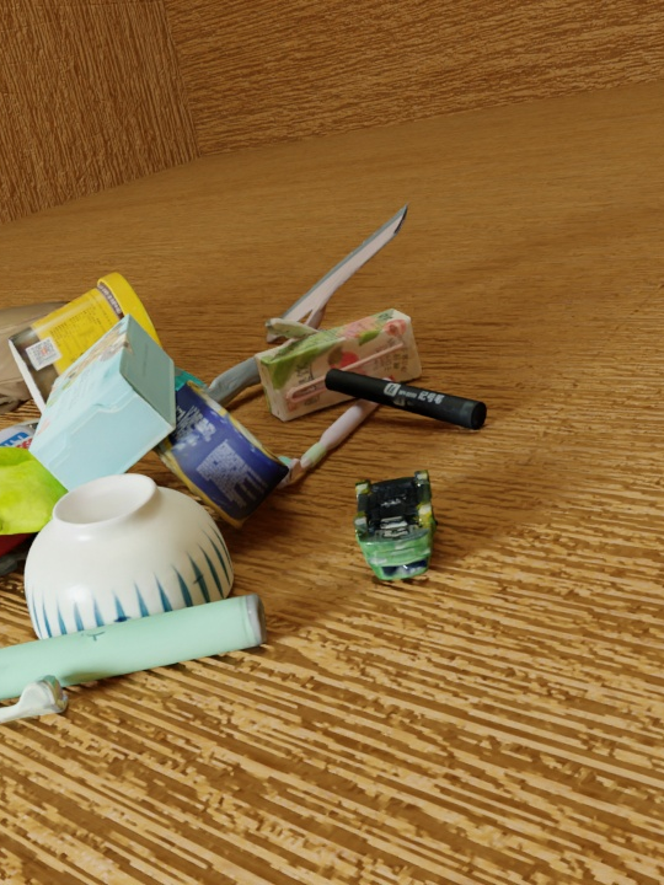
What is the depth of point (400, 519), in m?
0.594
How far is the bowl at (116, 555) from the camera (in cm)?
62.4
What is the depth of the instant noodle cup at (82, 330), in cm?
101.3
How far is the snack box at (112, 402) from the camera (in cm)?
73.2
